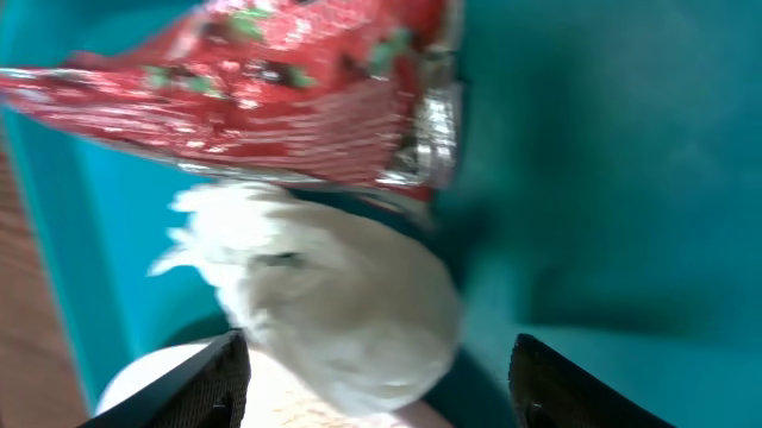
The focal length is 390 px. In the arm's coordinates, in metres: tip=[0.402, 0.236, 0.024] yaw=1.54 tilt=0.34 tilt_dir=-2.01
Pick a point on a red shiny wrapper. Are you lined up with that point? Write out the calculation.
Red shiny wrapper: pixel (263, 82)
Where the gripper would land: (376, 354)
Gap right in the picture ~ -0.033 m
Gap up in the picture ~ 0.064 m
Picture right, in the arm's axes = (cos(yaw), sin(yaw)) = (cos(1.54), sin(1.54)) = (0.031, 1.000)
Picture up, in the arm's axes = (-sin(yaw), cos(yaw)) = (-1.000, 0.031)
Move = gap right * picture right + gap up * picture up = -0.033 * (0.031, 1.000) + 0.064 * (-1.000, 0.031) = (-0.065, -0.031) m
Goal = tip + move = (0.402, 0.236) + (-0.065, -0.031) = (0.337, 0.205) m
Length of the move = sqrt((-0.065)**2 + (-0.031)**2) = 0.072 m
Lined up (within 0.02 m)? 0.072 >= 0.02, so no
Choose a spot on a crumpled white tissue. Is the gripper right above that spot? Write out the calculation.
Crumpled white tissue: pixel (333, 297)
Where the gripper would land: (376, 354)
Gap right in the picture ~ -0.010 m
Gap up in the picture ~ 0.015 m
Picture right, in the arm's axes = (cos(yaw), sin(yaw)) = (cos(1.54), sin(1.54)) = (0.031, 1.000)
Picture up, in the arm's axes = (-sin(yaw), cos(yaw)) = (-1.000, 0.031)
Move = gap right * picture right + gap up * picture up = -0.010 * (0.031, 1.000) + 0.015 * (-1.000, 0.031) = (-0.015, -0.010) m
Goal = tip + move = (0.402, 0.236) + (-0.015, -0.010) = (0.387, 0.226) m
Length of the move = sqrt((-0.015)**2 + (-0.010)**2) = 0.018 m
Lined up (within 0.02 m)? 0.018 < 0.02, so yes
